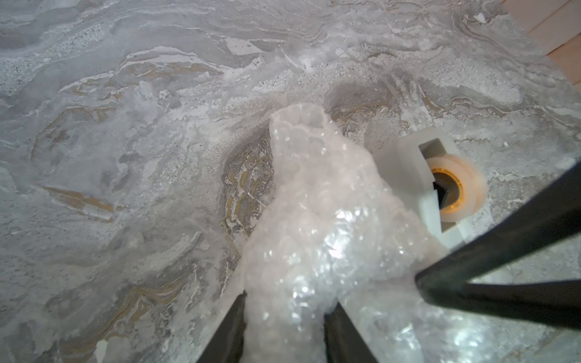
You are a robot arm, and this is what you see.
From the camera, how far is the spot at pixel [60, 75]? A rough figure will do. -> 163 mm.
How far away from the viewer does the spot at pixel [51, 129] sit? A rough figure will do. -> 152 mm.
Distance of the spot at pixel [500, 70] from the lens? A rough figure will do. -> 271 mm.
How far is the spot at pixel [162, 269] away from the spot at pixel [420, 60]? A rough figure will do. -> 334 mm.
